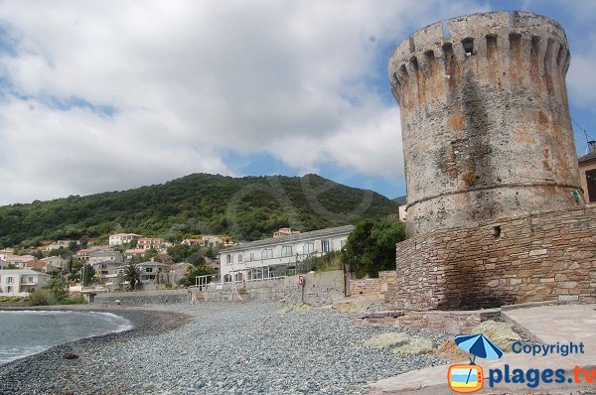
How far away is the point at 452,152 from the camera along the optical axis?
13430mm

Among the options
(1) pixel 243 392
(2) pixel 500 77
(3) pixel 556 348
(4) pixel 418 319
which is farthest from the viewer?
(2) pixel 500 77

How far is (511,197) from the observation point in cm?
1294

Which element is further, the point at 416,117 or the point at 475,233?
the point at 416,117

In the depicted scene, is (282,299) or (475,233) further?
(282,299)

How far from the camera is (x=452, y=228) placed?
12133 mm

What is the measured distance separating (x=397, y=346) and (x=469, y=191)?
605 cm

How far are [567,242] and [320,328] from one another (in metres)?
7.00

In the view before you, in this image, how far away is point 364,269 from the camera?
1090 inches

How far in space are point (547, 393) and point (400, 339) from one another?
15.7 feet

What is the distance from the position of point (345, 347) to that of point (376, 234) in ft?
59.1

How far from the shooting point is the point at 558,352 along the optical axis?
5.65m

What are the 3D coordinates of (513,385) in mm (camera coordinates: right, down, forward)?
(2071, 1813, 4574)

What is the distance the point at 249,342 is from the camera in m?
13.6

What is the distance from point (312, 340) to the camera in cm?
1159

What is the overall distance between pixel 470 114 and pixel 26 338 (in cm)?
2950

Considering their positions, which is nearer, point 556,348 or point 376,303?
point 556,348

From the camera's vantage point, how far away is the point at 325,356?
30.0 ft

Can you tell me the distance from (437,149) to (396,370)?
8040 millimetres

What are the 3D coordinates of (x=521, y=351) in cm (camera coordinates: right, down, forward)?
(309, 213, 654)

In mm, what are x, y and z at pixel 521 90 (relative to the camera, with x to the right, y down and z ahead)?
(6213, -2962, 13172)

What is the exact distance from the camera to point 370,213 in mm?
70062

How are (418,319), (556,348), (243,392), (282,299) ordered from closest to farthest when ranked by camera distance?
(556,348)
(243,392)
(418,319)
(282,299)
